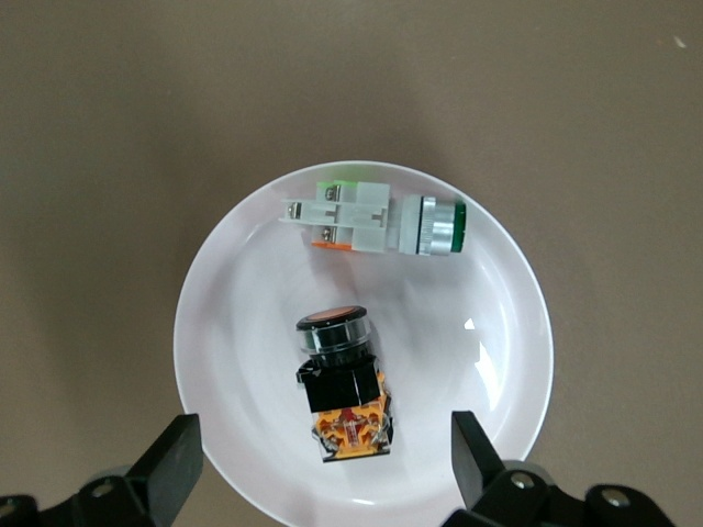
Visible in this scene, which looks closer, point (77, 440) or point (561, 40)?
point (561, 40)

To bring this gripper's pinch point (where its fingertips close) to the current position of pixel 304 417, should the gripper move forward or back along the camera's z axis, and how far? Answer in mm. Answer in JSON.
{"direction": "forward", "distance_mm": 61}

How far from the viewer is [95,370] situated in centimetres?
24.7

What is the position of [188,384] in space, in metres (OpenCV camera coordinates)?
(-0.086, 0.062, 0.221)

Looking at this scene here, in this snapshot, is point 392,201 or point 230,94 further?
point 230,94

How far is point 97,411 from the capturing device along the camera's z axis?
9.70 inches

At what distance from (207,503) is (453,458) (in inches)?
6.37

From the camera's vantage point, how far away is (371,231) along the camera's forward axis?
0.18 m

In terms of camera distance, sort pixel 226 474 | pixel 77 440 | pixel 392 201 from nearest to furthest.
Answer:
pixel 392 201 → pixel 226 474 → pixel 77 440

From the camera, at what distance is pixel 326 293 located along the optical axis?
223mm

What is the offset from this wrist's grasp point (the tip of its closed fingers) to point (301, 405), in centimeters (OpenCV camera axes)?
(-1.7, 1.5, 6.2)

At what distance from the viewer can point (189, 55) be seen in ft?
0.78

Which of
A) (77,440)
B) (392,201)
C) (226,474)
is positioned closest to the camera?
(392,201)

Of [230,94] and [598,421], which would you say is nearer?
[598,421]

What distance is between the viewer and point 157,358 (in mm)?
240

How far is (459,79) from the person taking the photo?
0.21 m

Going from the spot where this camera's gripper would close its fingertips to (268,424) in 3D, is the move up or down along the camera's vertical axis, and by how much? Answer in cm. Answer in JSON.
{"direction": "down", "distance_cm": 2.6}

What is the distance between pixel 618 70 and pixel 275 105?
17.2 cm

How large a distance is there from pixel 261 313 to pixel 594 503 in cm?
17.1

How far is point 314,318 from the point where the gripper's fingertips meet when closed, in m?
0.05

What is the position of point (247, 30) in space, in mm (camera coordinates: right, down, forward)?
(-58, -129, 232)

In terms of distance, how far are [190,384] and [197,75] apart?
17.0 centimetres

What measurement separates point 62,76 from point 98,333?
6.06 inches

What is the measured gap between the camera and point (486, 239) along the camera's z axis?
20.1 centimetres

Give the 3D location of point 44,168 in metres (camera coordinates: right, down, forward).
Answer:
(-0.185, -0.058, 0.252)

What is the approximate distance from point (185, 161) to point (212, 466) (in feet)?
0.56

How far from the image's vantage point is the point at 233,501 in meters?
0.23
